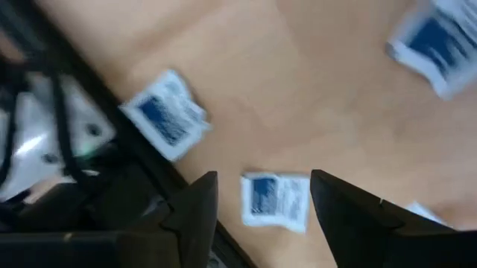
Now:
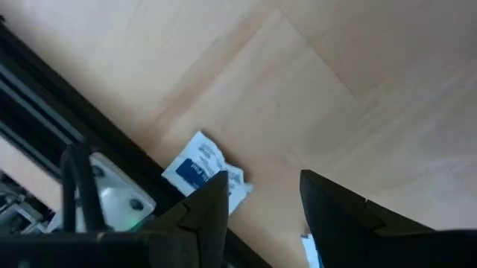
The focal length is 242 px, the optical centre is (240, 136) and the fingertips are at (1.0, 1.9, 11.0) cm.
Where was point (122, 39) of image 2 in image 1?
out of view
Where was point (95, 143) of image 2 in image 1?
[59, 62]
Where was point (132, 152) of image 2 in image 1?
[95, 80]
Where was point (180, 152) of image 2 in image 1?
[146, 87]
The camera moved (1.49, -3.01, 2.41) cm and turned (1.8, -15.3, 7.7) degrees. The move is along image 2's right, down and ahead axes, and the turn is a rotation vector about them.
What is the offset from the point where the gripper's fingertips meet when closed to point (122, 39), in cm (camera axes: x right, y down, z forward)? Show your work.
Match in image 1: out of view, so can't triangulate
Depth by eye ≈ 11.9 cm
Right of the camera = (x - centre x) × depth / focal length = (122 - 240) × 11.9 / 242 = -5.8 cm
Down from the camera = (y - centre y) × depth / focal length = (39 - 136) × 11.9 / 242 = -4.8 cm
Offset = (right, down, depth) - fingertips = (-5.8, -4.8, 11.9) - (1.0, 1.9, 11.0) = (-6.8, -6.7, 0.9) cm
Is that point where the fingertips would close? no
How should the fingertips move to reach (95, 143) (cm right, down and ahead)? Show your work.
Match in image 1: (59, 62)
Lens distortion: small
With the camera's turn undone = (59, 62) rotated by (-1.8, 15.3, -7.7) degrees = (139, 97)
Disparity in y = 97 - 143 = -46 px
Pixels from centre = 97 - 136 = -39 px
Depth = (focal length × move down - pixels from centre × move ahead) / disparity = (242 × (-3.01) - (-39) × 2.41) / (-46) = (-728.42 - (-93.99)) / (-46) = -634.43 / (-46) = 13.8 cm
Right of the camera = (x - centre x) × depth / focal length = (95 - 240) × 13.8 / 242 = -8.3 cm
Down from the camera = (y - centre y) × depth / focal length = (143 - 136) × 13.8 / 242 = 0.4 cm
Offset = (right, down, depth) - fingertips = (-8.3, 0.4, 13.8) - (1.0, 1.9, 11.0) = (-9.3, -1.5, 2.8) cm
Is that point where the fingertips would close? no
